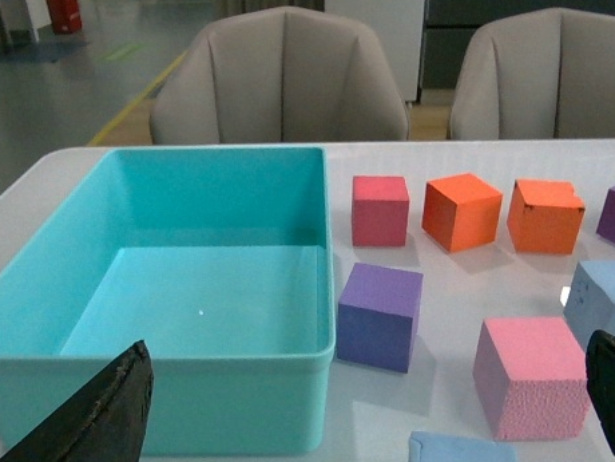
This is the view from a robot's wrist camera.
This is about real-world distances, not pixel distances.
point-to-point distance the spot at pixel (563,287)–the spot at pixel (416,378): 8 inches
point-to-point distance the spot at pixel (34,169)–the spot at pixel (340,81): 23 inches
point-to-point distance the spot at pixel (516,312)–the spot at pixel (542,63): 28 inches
the spot at pixel (516,312) z distance from camera: 20 inches
the spot at pixel (340,81) depth: 41 inches
closer: the spot at pixel (416,378) or the spot at pixel (34,169): The spot at pixel (416,378)
the spot at pixel (555,269) distance to camera: 22 inches
